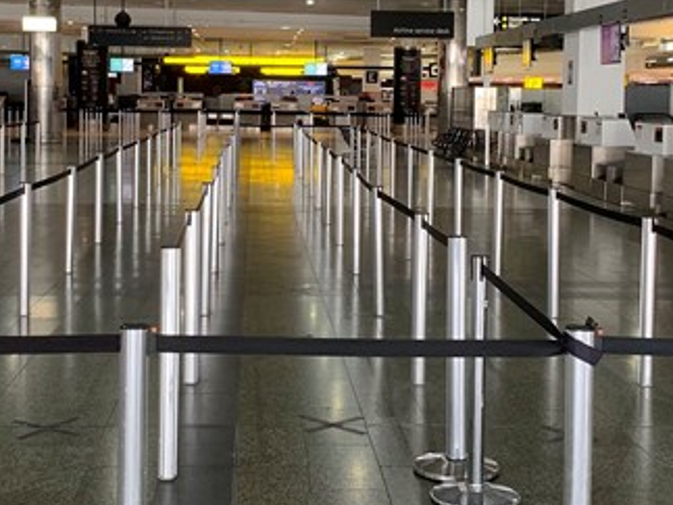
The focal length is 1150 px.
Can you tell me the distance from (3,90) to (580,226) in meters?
51.8

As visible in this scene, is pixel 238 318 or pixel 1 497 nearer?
pixel 1 497

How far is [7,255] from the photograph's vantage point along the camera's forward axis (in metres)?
11.8

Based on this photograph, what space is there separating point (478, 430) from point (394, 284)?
208 inches

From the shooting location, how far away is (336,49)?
70.5 m

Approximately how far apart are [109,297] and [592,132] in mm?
14270

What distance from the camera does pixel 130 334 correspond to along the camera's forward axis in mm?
3379

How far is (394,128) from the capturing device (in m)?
45.4

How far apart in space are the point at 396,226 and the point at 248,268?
11.9 ft

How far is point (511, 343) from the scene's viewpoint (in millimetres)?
3704

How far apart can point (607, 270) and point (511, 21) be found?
1288 inches

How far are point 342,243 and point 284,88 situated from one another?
53.4m

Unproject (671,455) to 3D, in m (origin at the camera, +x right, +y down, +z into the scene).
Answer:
(1.59, 0.95, 5.52)

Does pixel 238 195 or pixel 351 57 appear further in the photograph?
pixel 351 57

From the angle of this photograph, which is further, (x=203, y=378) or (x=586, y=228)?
(x=586, y=228)

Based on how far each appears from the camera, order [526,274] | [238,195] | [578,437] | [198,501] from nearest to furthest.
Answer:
[578,437] → [198,501] → [526,274] → [238,195]

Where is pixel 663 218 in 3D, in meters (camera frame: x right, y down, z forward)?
(4.79, -0.52, 16.83)

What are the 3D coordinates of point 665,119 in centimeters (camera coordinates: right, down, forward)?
(623, -251, 2159)

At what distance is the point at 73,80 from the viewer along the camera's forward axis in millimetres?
56186

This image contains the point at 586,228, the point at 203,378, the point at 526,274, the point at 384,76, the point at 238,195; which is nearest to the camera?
the point at 203,378

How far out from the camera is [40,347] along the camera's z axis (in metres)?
3.53

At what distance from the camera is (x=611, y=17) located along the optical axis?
65.9 ft

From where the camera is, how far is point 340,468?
525cm
